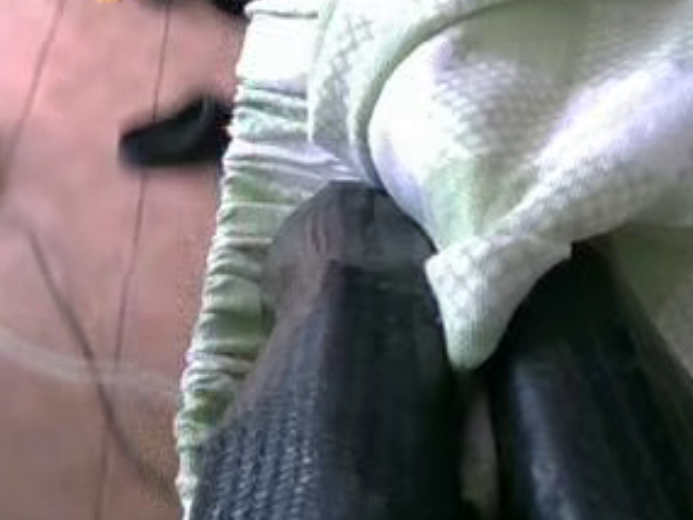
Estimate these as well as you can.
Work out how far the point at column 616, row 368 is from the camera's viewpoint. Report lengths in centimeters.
about 6.1 centimeters

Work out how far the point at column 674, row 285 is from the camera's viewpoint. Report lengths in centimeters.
about 8.9 centimeters

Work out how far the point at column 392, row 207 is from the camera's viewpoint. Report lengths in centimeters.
about 7.4 centimeters

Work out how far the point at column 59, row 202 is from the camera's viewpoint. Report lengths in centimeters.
about 113.3 centimeters

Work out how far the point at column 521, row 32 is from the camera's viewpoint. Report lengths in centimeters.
about 8.0 centimeters

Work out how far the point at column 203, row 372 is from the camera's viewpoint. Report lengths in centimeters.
about 10.1 centimeters

